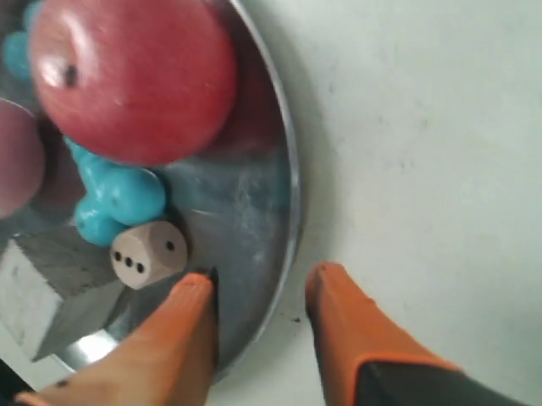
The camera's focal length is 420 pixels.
Is the camera more than 0.1 meters away from the spot at pixel (117, 389)? (Y/N) N
Let me know the depth of the spot at pixel (272, 271). (Unit: metres) Use a full sentence. The camera depth at the spot at pixel (272, 271) is 0.197 meters.
how far is the spot at pixel (117, 389) from the spot at pixel (272, 271) in real life
(Unit: metres) Use a full sentence. The spot at pixel (272, 271) and the spot at pixel (117, 389) sit about 0.138 meters from each other.
How big is the depth gap between the spot at pixel (29, 234) and the spot at pixel (501, 337)? (Unit: metres) Use a full sentence. The spot at pixel (29, 234) is farther from the camera than the spot at pixel (501, 337) by 0.064 meters.
If I'm looking through this camera, how far away is the spot at pixel (436, 202)? (Unit: metres) Use a full sentence. The camera is separated from the spot at pixel (436, 202) by 0.173 meters.
What distance separates the spot at pixel (537, 77) from the camera? (Unit: metres) Answer in a sentence. The camera's distance to the spot at pixel (537, 77) comes out to 0.151 meters.
